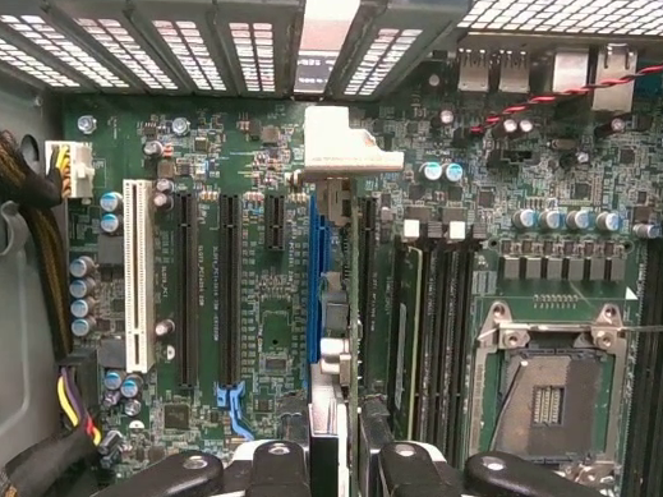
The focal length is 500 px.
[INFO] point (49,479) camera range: 16.8 centimeters
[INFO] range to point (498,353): 24.8 centimeters
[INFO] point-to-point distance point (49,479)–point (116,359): 6.5 centimeters
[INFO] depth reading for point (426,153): 23.7 centimeters
